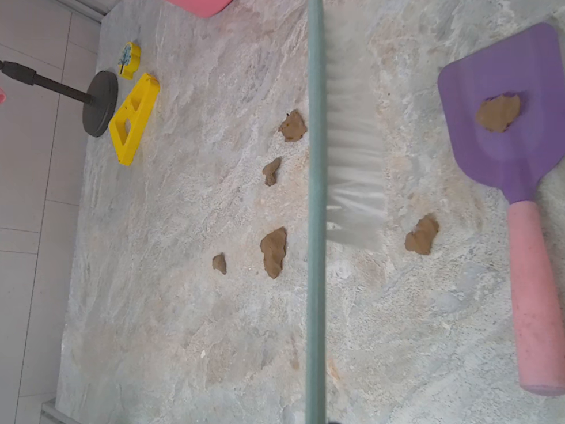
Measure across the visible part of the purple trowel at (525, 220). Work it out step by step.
Physical span ≈ 20.4 cm
Endpoints: (494, 43), (556, 395)
Span in pixels = √((556 − 494)² + (395 − 43)²) = 357 px
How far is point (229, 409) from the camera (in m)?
0.400
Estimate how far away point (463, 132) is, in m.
0.267
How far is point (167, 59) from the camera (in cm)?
59.8
